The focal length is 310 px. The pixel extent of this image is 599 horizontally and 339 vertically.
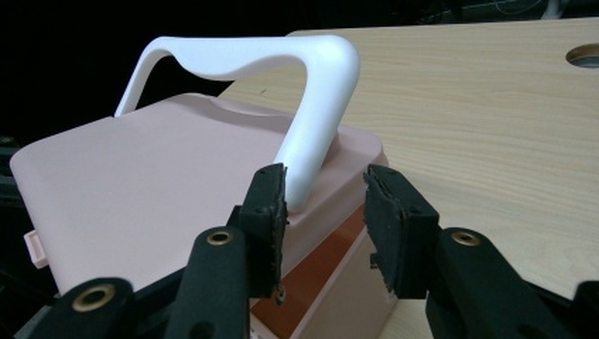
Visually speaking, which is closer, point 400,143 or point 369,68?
point 400,143

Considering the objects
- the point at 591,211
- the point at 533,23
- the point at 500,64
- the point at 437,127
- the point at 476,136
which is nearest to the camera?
the point at 591,211

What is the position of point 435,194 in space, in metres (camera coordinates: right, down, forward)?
(0.134, 0.024, 0.299)

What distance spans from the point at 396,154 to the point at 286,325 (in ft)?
0.701

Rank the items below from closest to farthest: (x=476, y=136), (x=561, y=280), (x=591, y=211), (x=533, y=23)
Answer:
1. (x=561, y=280)
2. (x=591, y=211)
3. (x=476, y=136)
4. (x=533, y=23)

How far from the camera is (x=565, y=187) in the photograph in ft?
0.851

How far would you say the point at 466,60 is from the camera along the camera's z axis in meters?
0.415

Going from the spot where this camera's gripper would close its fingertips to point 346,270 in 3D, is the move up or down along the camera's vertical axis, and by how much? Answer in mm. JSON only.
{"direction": "down", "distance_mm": 42}

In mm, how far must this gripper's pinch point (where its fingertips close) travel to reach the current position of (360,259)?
66

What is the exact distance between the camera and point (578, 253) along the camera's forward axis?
22.5cm

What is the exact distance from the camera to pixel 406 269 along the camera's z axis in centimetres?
7.6

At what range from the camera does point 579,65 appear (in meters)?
0.347

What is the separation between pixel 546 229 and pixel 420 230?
9.52 inches

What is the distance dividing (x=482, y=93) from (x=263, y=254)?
1.260 ft

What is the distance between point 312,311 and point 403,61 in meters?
0.431

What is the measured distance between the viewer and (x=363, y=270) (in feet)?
0.551

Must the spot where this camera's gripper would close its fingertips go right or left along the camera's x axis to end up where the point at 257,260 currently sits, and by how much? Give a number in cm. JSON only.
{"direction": "left", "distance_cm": 1.9}

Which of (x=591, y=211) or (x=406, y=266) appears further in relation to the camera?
(x=591, y=211)

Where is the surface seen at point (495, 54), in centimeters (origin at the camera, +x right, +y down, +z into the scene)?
(26.1, -15.3, 40.3)

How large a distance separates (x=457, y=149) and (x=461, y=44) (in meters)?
0.211

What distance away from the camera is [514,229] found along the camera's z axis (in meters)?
0.251

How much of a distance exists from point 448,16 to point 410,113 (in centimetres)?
167.7

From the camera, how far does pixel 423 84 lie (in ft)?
1.363

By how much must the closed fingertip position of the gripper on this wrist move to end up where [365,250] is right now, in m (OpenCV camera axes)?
(0.026, 0.034, 0.049)

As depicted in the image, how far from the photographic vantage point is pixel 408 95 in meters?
0.410

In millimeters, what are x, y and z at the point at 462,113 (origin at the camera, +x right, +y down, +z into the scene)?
(191, -66, 354)

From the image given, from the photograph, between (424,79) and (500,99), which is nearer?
(500,99)
